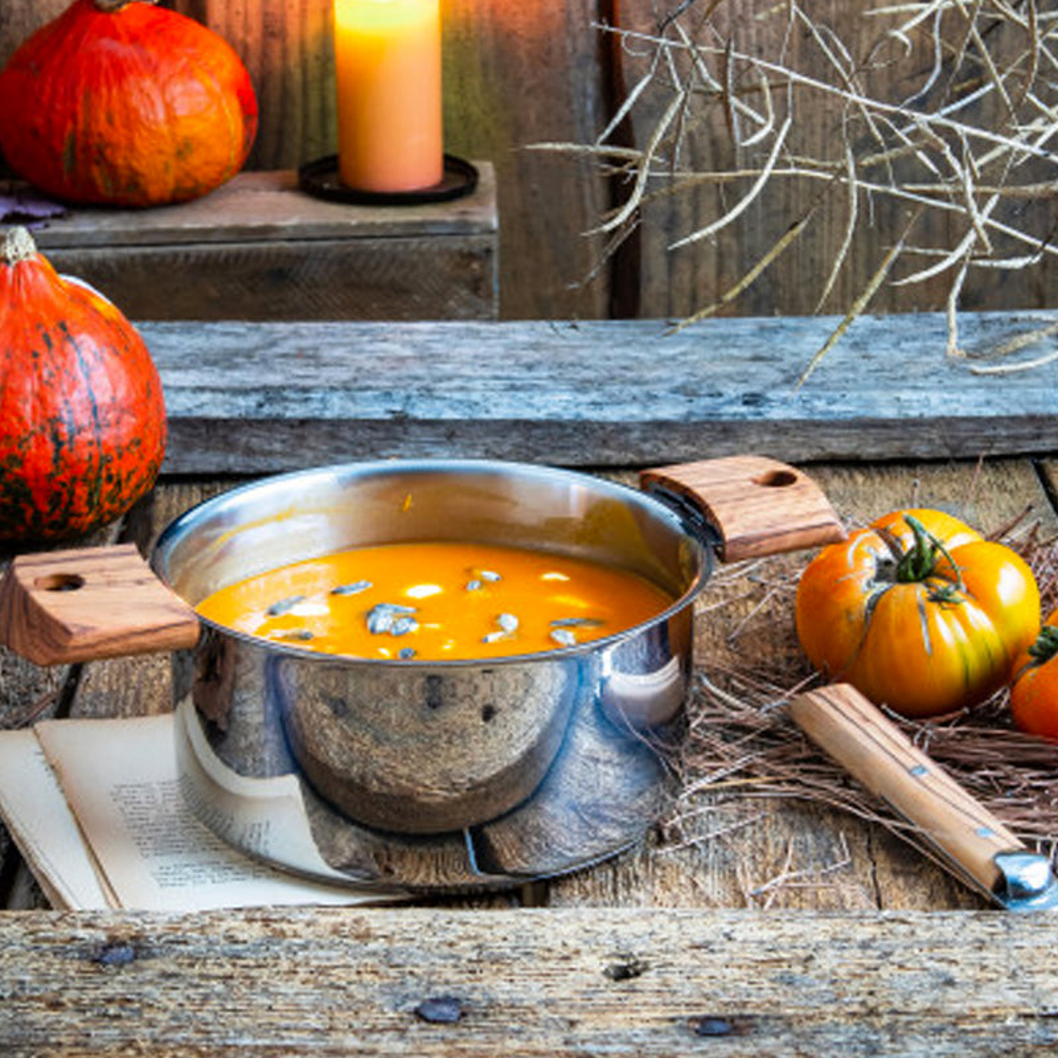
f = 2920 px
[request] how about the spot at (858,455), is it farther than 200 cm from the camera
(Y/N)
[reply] N.
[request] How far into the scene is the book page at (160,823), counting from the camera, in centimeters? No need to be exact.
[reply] Estimated at 94 cm.
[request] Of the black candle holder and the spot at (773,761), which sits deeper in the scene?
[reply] The more distant is the black candle holder.
